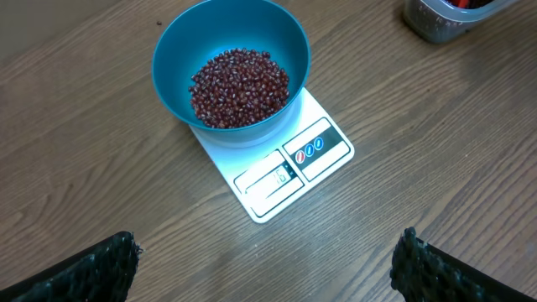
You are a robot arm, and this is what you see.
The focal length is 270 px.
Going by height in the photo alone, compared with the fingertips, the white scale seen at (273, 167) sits higher.
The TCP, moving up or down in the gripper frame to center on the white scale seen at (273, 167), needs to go 4in down.
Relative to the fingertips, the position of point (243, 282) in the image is lower.
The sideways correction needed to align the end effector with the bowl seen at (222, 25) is 2in left.
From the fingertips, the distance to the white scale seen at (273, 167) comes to 9in.
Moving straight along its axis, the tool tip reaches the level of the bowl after 12in.
